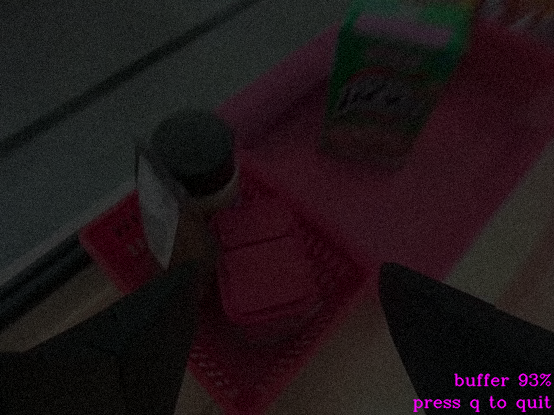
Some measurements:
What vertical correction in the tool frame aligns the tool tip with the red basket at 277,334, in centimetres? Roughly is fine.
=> down: 8
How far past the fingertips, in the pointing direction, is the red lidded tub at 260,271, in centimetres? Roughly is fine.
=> 7
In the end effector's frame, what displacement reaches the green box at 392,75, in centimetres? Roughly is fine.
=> right: 8; up: 6; forward: 16
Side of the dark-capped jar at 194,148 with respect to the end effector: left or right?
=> left
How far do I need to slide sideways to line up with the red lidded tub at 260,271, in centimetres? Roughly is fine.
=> left: 1
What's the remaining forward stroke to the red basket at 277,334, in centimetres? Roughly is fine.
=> 8
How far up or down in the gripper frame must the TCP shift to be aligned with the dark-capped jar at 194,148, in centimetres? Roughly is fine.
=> up: 2
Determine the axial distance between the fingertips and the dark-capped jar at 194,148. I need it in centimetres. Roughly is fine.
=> 10
